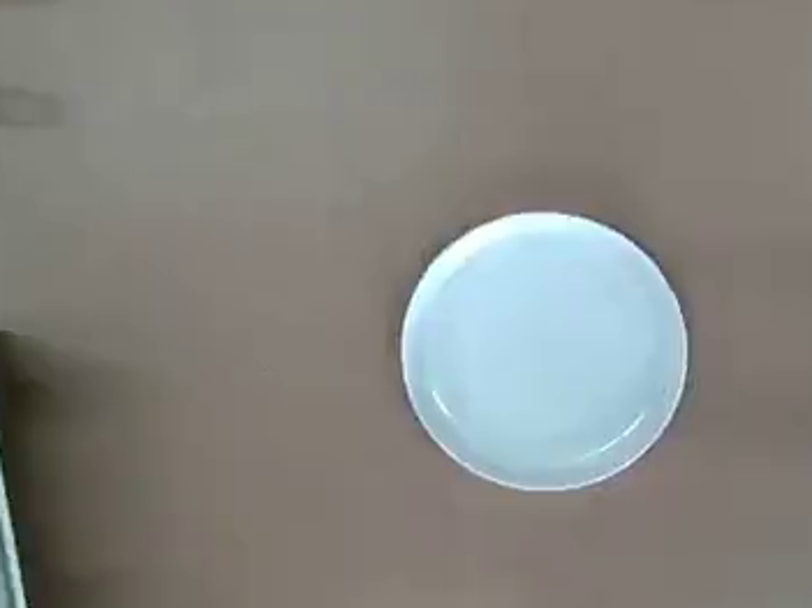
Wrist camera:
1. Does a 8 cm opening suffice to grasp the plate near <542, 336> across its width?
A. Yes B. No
B
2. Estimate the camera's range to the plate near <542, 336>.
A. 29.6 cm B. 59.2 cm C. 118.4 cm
B
